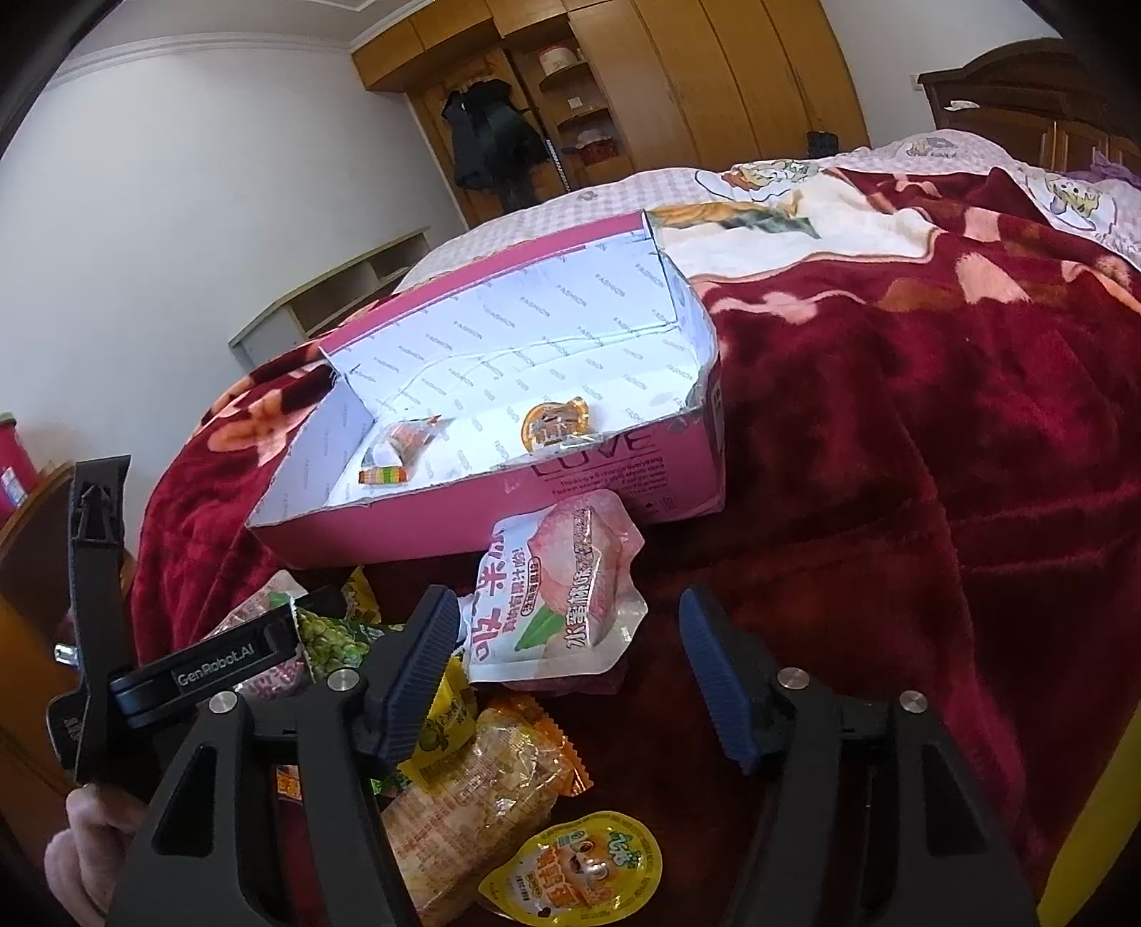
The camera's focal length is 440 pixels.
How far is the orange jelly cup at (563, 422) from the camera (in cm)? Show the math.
Physical size ≈ 3.7 cm
Edge pixels: (520, 431), (590, 417)
Size in pixels = √((590 - 520)² + (431 - 417)²) = 71 px
Distance from the camera = focal length × physical size / size in pixels = 440 × 3.7 / 71 = 22.9 cm
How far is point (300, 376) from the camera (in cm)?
51.2
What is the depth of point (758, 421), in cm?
18.8
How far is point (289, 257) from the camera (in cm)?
153.1
